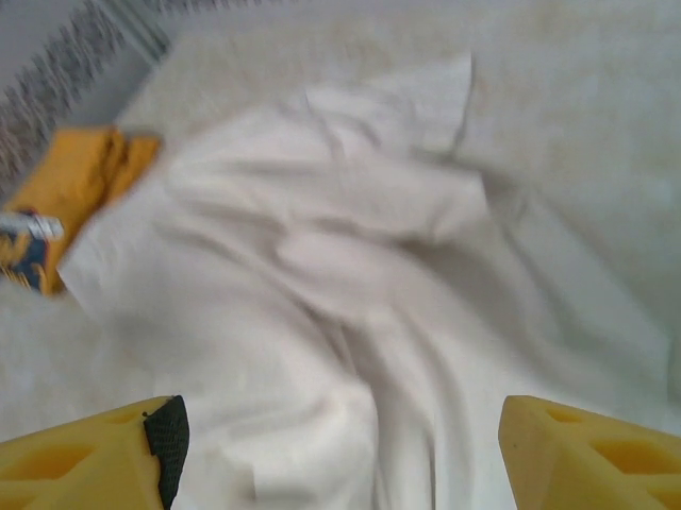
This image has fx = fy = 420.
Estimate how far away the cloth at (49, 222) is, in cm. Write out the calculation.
Actual span ≈ 20.9 cm
Endpoints: (10, 279), (115, 131)
Span in the image = √((115 − 10)² + (279 − 131)²) = 181 px
Distance from the camera = focal length × actual span ÷ span in the image = 420 × 20.9 ÷ 181 = 48.5 cm
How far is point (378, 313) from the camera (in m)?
0.309
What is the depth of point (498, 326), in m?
0.276
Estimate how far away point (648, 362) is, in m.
0.235
